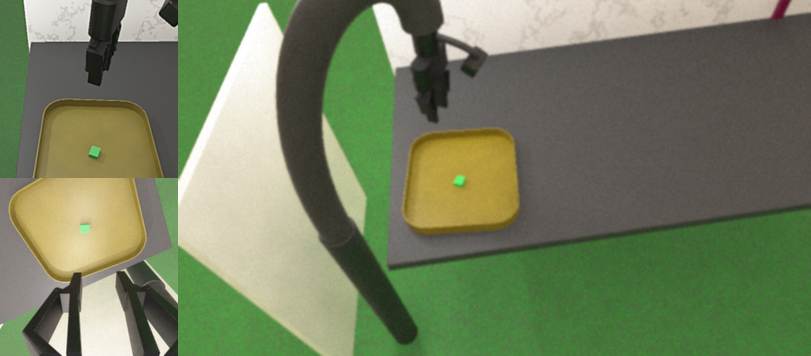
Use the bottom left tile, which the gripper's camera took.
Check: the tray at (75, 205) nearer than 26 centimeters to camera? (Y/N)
N
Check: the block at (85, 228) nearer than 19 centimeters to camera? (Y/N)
N
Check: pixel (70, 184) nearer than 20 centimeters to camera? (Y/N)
N
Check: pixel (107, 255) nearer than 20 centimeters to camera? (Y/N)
N
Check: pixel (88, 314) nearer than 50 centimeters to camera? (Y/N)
N
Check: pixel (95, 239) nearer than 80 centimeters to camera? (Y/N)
Y
